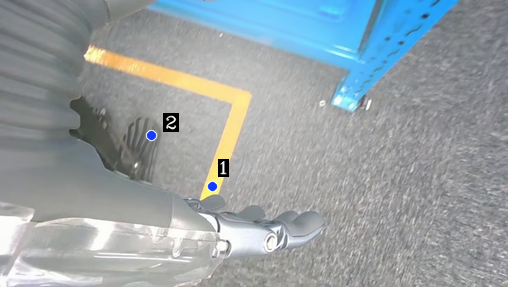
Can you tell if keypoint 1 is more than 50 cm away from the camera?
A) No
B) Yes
B)
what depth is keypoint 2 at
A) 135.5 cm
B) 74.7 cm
B)
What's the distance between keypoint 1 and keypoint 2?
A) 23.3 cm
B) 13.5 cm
A)
